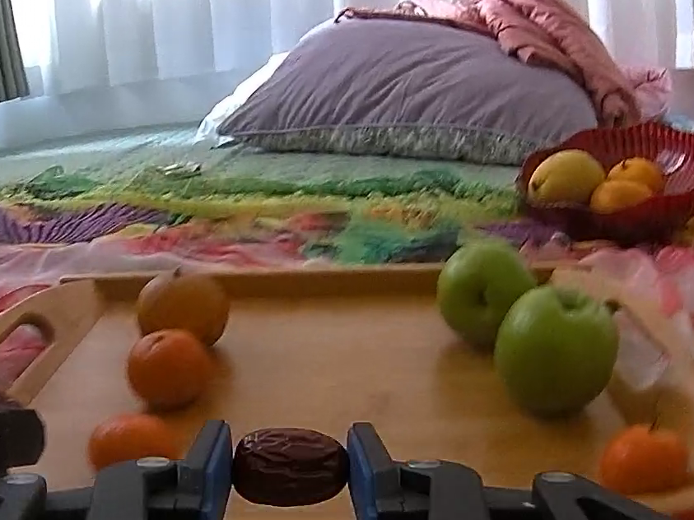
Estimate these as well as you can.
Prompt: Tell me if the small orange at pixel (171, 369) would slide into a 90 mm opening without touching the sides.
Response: yes

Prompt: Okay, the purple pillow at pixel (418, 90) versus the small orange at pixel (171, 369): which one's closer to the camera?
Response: the small orange

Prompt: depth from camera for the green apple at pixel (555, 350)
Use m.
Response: 0.243 m

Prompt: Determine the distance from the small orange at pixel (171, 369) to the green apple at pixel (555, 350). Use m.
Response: 0.171 m

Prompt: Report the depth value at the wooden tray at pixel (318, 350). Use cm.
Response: 33.6 cm

